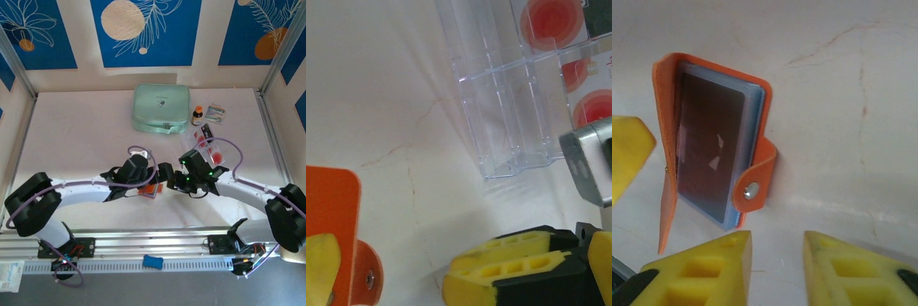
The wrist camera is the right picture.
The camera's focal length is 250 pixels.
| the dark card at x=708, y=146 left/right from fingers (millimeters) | 43 left |
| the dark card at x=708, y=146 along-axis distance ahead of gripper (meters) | 0.072 |
